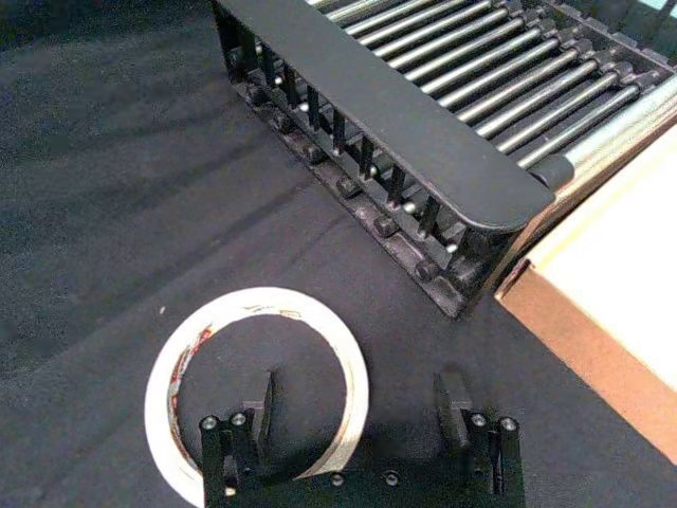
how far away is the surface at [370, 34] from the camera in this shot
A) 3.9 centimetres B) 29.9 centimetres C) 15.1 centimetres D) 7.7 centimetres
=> B
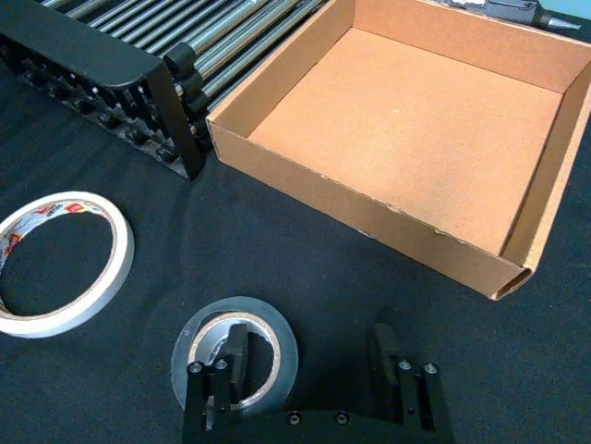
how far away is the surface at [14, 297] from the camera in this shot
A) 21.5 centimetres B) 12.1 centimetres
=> A
